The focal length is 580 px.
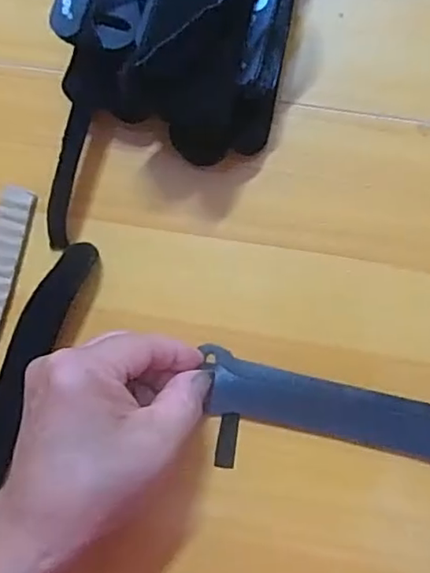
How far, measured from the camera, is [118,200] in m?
0.32

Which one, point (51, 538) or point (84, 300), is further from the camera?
point (84, 300)

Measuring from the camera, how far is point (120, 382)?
0.849 ft

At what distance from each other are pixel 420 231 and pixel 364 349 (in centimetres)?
7.0

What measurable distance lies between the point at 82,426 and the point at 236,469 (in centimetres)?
10.0

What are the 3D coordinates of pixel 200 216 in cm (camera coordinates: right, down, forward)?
(-0.8, -3.8, 31.1)

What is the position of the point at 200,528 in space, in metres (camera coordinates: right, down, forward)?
(-0.008, 0.127, 0.307)

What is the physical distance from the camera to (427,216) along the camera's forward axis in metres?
0.30

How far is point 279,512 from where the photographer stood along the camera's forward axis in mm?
304

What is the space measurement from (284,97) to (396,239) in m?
0.10

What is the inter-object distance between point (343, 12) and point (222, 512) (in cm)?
27.6

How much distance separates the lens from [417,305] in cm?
30.4

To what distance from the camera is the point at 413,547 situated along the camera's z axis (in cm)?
29.7

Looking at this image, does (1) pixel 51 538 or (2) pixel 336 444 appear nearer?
(1) pixel 51 538

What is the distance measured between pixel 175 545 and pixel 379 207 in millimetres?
209

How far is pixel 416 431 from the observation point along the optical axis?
0.29 meters

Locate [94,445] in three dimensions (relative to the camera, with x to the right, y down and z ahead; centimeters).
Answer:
(-4.9, 6.6, 24.3)

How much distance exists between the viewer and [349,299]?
0.31 metres

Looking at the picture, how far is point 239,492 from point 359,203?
165mm

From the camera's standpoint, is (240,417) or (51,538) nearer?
(51,538)

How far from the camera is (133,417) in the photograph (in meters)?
0.26
